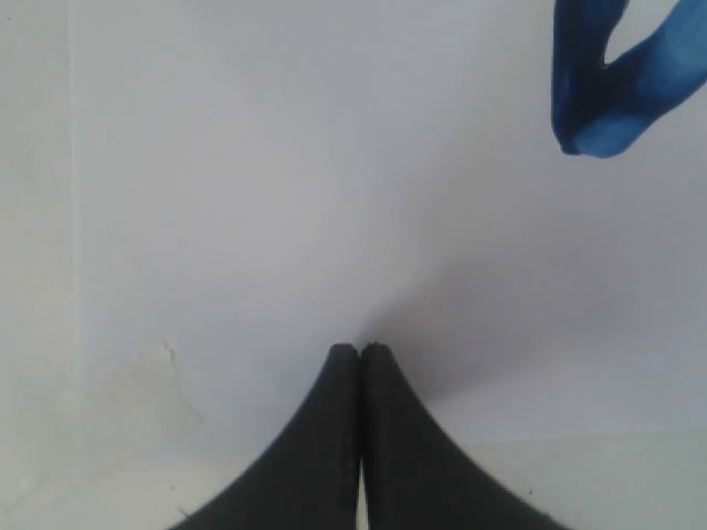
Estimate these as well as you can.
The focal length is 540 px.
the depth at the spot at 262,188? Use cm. Approximately 12.4 cm.
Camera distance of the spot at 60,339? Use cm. Approximately 11.9 cm.
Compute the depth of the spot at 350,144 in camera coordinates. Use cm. Approximately 12.7 cm.
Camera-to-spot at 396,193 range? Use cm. Approximately 12.8 cm.
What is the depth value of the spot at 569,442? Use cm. Approximately 13.4 cm.
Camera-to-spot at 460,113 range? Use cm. Approximately 13.0 cm.
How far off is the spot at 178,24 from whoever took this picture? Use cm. Approximately 12.2 cm.
